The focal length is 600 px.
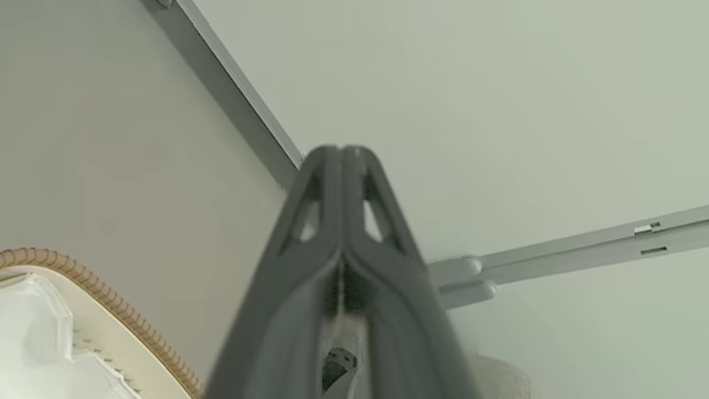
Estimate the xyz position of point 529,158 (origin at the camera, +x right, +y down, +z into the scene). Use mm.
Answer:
(232, -57, 809)

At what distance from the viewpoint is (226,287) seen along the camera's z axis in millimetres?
768

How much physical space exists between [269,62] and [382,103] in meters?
0.157

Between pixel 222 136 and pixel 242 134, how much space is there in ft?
0.159

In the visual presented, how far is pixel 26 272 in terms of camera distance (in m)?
0.392

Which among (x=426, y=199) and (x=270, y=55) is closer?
(x=270, y=55)

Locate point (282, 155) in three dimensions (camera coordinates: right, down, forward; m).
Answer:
(-0.115, -0.072, 0.954)

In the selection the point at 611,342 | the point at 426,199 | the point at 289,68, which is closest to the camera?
the point at 289,68

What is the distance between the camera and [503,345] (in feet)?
3.615

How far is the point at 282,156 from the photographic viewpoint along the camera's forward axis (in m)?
0.954

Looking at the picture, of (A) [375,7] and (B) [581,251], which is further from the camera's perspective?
(B) [581,251]

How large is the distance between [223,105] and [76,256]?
33.8 cm

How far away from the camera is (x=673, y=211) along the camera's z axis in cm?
84.1

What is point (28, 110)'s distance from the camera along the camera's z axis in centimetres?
56.6

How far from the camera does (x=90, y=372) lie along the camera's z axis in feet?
1.553

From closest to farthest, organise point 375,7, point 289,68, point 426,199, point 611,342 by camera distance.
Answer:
point 375,7
point 289,68
point 426,199
point 611,342

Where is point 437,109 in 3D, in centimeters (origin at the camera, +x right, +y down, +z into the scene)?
(10.7, -11.8, 77.1)

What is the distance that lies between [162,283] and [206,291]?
7.4 cm

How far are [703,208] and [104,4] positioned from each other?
2.706ft

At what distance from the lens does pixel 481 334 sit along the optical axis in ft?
3.578

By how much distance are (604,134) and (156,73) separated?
57.6cm

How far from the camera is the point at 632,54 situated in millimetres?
686

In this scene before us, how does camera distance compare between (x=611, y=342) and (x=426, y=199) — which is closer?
(x=426, y=199)
